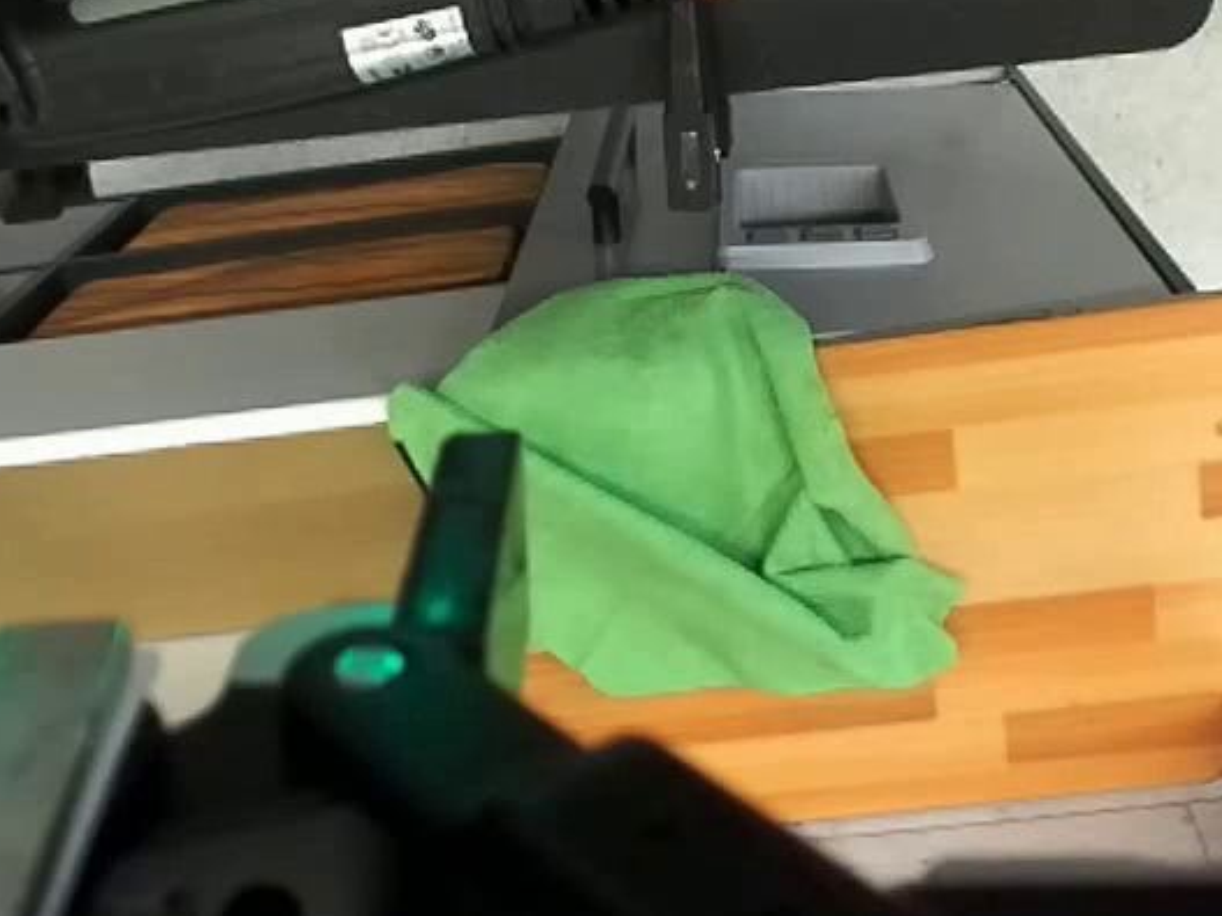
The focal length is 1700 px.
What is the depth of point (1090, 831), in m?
0.782
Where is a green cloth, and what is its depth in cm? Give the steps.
Location: (731, 573)
Opposite edges: (553, 300), (779, 692)
Size in pixels = √((779 - 553)² + (692 - 300)²) = 452 px
True size ≈ 20.5 cm
Depth = focal length · true size / size in pixels = 1700 · 20.5 / 452 = 77.1 cm
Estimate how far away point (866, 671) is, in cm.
74.3
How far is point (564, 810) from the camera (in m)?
0.091
